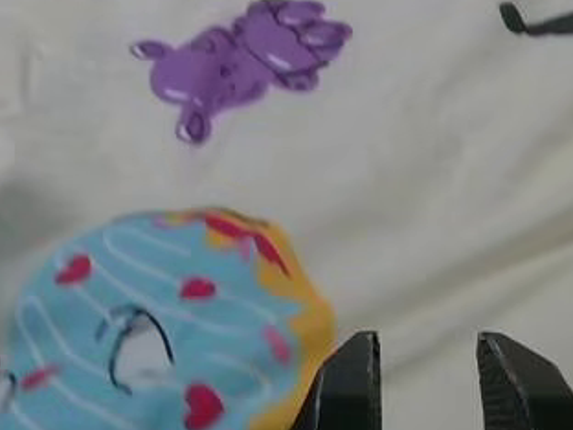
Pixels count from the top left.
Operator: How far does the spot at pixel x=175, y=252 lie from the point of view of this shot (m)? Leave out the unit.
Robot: 0.294
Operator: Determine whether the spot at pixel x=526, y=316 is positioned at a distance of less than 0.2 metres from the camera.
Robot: no
